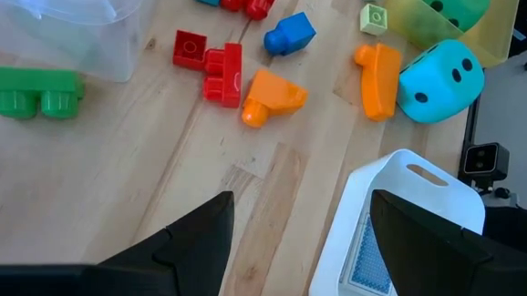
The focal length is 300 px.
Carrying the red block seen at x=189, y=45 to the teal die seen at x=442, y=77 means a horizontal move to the right in the frame.
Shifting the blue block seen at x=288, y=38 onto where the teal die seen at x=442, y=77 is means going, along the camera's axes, 18 centimetres right, 4 centimetres down and 1 centimetre forward.
